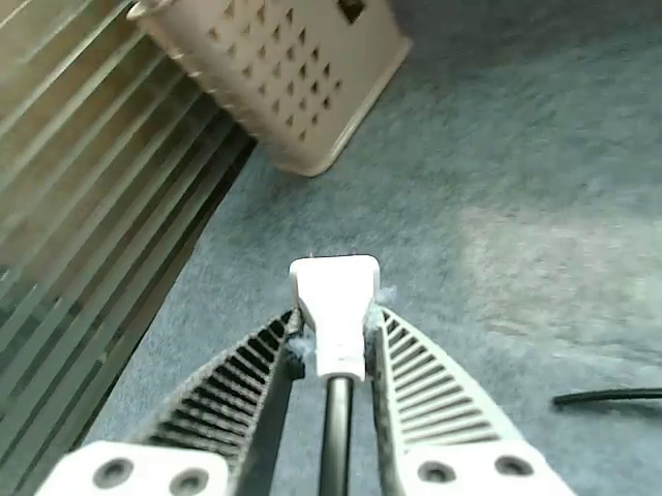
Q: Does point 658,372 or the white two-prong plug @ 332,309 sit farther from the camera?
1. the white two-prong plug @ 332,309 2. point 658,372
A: 2
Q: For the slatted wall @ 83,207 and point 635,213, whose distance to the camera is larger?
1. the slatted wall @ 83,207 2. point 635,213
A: 1
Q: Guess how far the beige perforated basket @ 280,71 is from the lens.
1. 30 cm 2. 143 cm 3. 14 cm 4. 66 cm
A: 1
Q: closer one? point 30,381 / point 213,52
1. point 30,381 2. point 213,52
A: 2
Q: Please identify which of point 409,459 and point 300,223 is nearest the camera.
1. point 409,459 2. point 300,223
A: 1
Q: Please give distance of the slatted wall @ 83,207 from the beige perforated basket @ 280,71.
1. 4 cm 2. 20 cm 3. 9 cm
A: 2
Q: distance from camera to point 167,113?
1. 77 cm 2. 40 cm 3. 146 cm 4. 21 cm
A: 2
